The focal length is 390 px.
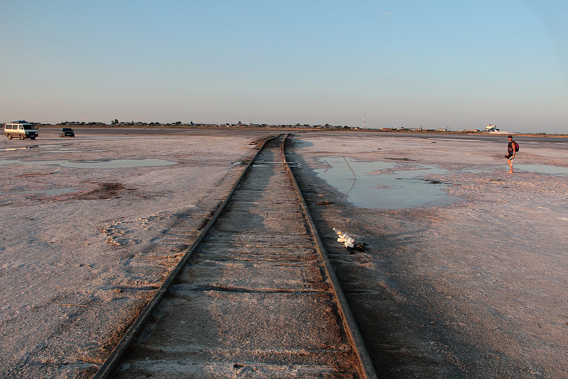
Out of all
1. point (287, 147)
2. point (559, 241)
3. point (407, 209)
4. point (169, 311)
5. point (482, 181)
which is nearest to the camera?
point (169, 311)

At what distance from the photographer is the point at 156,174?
14602 millimetres

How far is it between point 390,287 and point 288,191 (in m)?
6.56

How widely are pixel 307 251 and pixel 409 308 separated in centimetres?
186

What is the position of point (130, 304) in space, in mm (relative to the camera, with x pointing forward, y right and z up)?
(3938, -1545, -1153)

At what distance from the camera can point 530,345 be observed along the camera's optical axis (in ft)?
11.2

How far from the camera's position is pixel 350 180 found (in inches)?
548

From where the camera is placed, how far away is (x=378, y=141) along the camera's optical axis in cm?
5041

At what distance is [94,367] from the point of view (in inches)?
115

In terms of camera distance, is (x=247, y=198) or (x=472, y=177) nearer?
(x=247, y=198)

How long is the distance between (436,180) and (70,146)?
28768mm

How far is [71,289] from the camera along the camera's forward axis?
4.35m

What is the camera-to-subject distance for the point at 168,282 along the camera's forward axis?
4199 mm

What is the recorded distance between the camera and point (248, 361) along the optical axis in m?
2.98

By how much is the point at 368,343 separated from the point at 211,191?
806 centimetres

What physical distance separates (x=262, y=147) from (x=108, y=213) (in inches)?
913

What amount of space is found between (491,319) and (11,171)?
16958mm

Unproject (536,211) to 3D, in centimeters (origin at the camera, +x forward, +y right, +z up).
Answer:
(914, 589, -51)

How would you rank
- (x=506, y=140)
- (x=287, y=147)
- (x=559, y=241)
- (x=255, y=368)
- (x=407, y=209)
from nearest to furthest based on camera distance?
(x=255, y=368) < (x=559, y=241) < (x=407, y=209) < (x=287, y=147) < (x=506, y=140)

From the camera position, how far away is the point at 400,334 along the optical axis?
3482 mm

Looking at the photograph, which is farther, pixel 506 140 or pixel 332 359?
pixel 506 140

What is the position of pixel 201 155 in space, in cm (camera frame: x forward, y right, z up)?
(2361, -498, 204)
